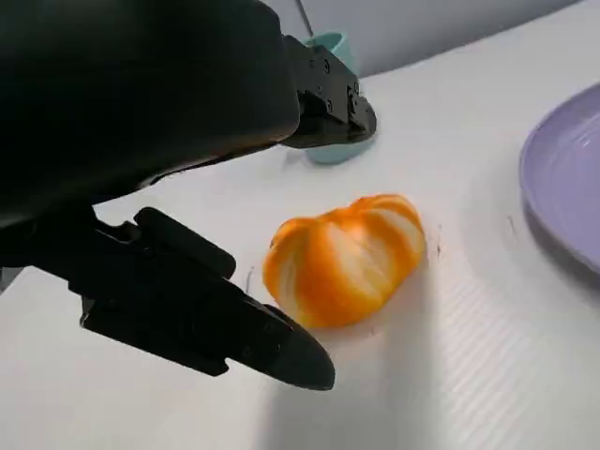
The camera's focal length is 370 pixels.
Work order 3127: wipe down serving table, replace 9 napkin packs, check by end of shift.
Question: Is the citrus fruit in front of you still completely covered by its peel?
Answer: No, it's been peeled.

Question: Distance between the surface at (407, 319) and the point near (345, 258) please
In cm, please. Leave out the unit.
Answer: 5.1

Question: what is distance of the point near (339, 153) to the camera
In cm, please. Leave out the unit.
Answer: 34.3

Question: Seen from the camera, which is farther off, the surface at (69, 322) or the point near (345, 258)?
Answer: surface at (69, 322)

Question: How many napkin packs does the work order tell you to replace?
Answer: The work order says to replace 9 napkin packs.

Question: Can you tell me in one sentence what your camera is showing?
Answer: A black gripper is open near a peeled citrus fruit on a white surface, with part of a round dish at the right and a cup-like object behind.

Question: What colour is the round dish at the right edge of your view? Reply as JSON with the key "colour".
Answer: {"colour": "purple"}

